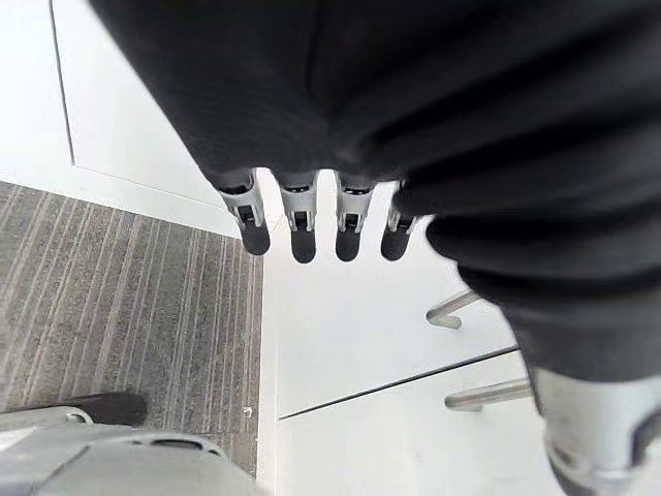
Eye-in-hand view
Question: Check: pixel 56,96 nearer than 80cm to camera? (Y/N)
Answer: Y

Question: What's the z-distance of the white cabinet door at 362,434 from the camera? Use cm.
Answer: From the lens, the white cabinet door at 362,434 is about 34.8cm away.

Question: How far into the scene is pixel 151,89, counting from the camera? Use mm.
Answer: The z-distance from the camera to pixel 151,89 is 67mm.

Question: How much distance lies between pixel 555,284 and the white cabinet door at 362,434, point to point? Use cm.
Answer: distance from pixel 555,284 to the white cabinet door at 362,434 is roughly 34.5cm

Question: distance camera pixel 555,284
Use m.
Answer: Looking through the camera, pixel 555,284 is about 0.062m away.

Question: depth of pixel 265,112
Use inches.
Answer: The camera sees pixel 265,112 at a depth of 2.7in.

